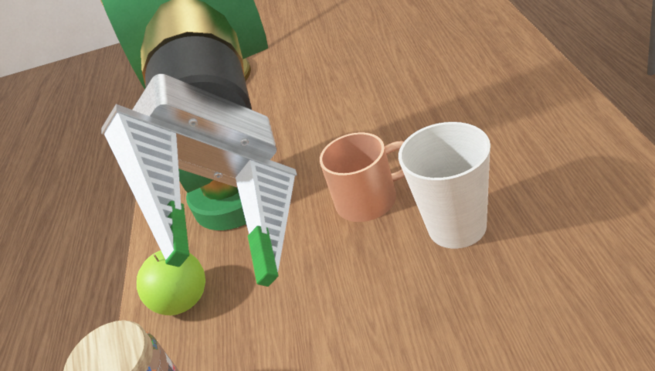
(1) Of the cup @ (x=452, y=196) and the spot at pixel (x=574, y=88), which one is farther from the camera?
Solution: the spot at pixel (x=574, y=88)
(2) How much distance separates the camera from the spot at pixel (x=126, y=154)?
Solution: 31.9 cm
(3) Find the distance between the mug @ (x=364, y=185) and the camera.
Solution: 70.5 cm
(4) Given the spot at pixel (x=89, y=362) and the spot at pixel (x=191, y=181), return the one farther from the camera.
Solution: the spot at pixel (x=191, y=181)
